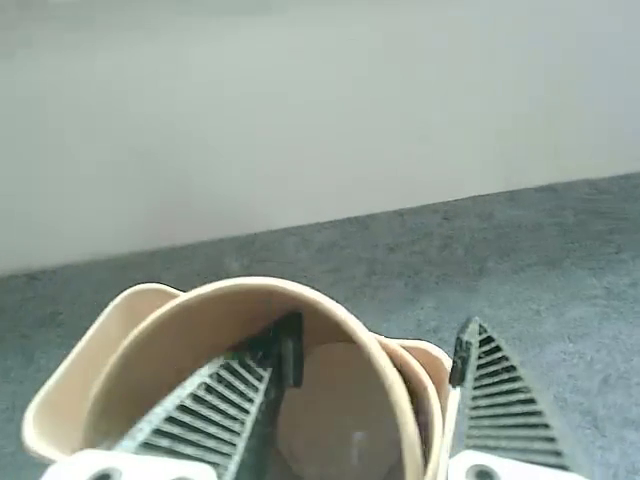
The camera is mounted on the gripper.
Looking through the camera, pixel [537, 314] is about 354 millimeters away.
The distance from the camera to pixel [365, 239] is 431 millimeters.
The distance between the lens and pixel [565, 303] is 358 millimeters.
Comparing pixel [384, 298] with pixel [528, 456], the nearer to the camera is pixel [528, 456].
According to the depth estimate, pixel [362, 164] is 411 millimeters from the camera.
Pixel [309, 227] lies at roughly 450 millimeters from the camera.
